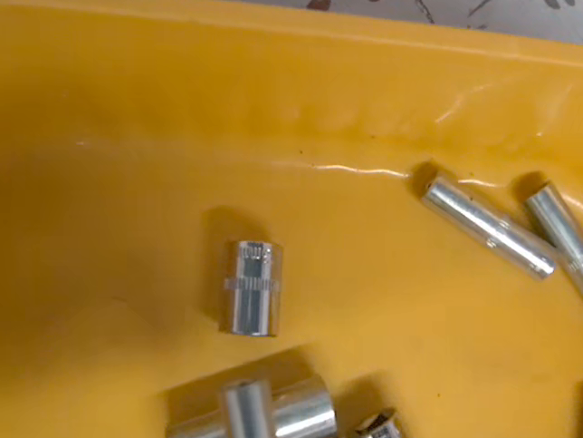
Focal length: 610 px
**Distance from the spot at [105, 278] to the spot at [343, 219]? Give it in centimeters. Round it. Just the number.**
7

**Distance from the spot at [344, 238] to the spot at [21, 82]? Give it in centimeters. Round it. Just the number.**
10

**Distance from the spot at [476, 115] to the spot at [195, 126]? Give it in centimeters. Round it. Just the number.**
8

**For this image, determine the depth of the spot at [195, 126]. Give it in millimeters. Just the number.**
180

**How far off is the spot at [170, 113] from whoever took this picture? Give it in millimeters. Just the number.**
176

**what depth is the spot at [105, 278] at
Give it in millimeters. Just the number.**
179

